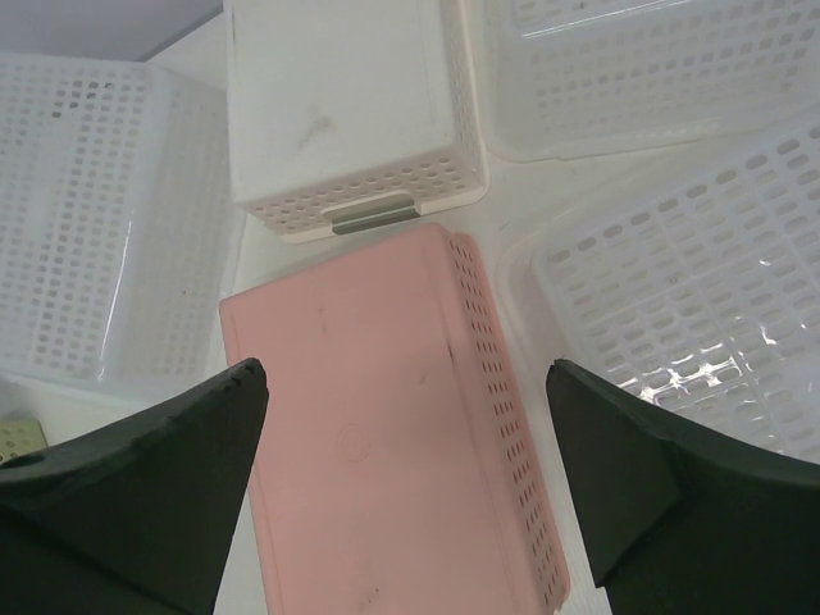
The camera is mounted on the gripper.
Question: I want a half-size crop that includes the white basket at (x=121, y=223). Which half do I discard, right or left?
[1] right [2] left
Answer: 1

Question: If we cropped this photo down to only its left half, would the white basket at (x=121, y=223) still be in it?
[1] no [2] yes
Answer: 2

